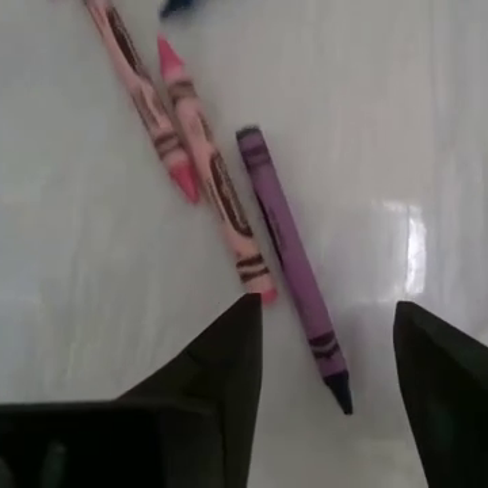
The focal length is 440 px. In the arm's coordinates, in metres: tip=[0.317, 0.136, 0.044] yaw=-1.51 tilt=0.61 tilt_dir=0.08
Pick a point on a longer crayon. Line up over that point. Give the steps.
Longer crayon: at (252, 270)
Going straight down, the gripper lands at: (325, 325)
Gap right in the image ~ -0.021 m
Gap up in the image ~ 0.015 m
Image right, in the arm's axes = (cos(yaw), sin(yaw)) = (cos(-1.51), sin(-1.51)) = (0.061, -0.998)
Image up, in the arm's axes = (-sin(yaw), cos(yaw)) = (0.998, 0.061)
Move = gap right * image right + gap up * image up = -0.021 * (0.061, -0.998) + 0.015 * (0.998, 0.061) = (0.014, 0.022) m
Target = tip + move = (0.317, 0.136) + (0.014, 0.022) = (0.331, 0.158) m
Distance to move = sqrt(0.014**2 + 0.022**2) = 0.026 m
Already lined up (within 0.02 m)? 0.026 >= 0.02, so no
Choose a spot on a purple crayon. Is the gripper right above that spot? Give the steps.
Purple crayon: at (307, 297)
Going straight down, the gripper lands at: (325, 325)
Gap right in the image ~ -0.006 m
Gap up in the image ~ 0.007 m
Image right, in the arm's axes = (cos(yaw), sin(yaw)) = (cos(-1.51), sin(-1.51)) = (0.061, -0.998)
Image up, in the arm's axes = (-sin(yaw), cos(yaw)) = (0.998, 0.061)
Move = gap right * image right + gap up * image up = -0.006 * (0.061, -0.998) + 0.007 * (0.998, 0.061) = (0.007, 0.006) m
Target = tip + move = (0.317, 0.136) + (0.007, 0.006) = (0.324, 0.142) m
Distance to move = sqrt(0.007**2 + 0.006**2) = 0.009 m
Lined up (within 0.02 m)? 0.009 < 0.02, so yes
